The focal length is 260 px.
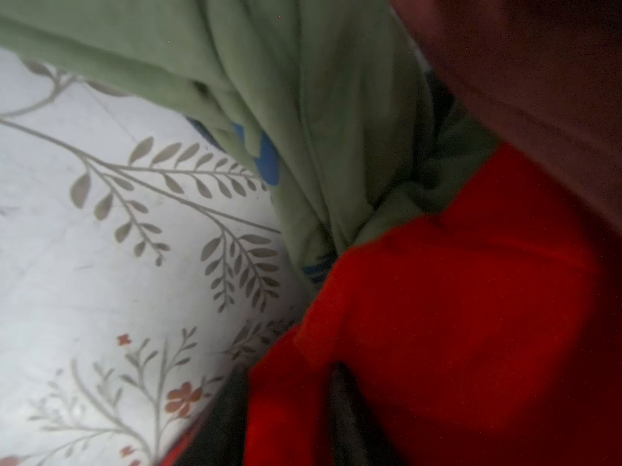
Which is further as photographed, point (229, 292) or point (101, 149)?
point (229, 292)

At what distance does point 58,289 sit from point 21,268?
1.0 cm

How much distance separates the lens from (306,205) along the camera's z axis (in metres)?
0.085

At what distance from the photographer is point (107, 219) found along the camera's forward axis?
78mm

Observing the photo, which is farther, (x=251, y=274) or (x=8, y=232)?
(x=251, y=274)

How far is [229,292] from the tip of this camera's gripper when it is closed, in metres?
0.037

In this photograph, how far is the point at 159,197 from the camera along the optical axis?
0.085 m

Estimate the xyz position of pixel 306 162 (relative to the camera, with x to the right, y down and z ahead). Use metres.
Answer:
(-0.002, -0.020, 0.077)

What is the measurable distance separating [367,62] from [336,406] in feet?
0.293

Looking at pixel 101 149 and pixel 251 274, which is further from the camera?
pixel 251 274

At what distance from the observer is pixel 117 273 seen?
81 mm

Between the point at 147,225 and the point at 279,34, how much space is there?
2.66 inches

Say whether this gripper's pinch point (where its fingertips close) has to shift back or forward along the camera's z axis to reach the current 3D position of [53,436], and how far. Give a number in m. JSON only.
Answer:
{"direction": "back", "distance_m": 0.017}

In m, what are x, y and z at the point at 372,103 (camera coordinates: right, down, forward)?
(0.017, -0.035, 0.076)

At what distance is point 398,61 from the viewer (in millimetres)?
79

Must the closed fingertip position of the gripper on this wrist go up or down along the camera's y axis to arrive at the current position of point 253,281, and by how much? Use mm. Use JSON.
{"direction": "up", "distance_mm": 30}

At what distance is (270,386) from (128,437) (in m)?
0.059

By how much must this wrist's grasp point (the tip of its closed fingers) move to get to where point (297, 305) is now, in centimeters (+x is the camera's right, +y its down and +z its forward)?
(0.2, -1.7, 2.6)

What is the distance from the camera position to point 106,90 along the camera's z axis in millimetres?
73

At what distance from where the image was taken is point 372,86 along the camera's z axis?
0.075m

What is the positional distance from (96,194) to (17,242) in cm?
2.3

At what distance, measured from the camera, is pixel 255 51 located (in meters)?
0.061

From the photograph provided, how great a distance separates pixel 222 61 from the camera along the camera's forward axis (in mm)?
58

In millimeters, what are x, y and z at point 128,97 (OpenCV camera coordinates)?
(-57, -39, 76)
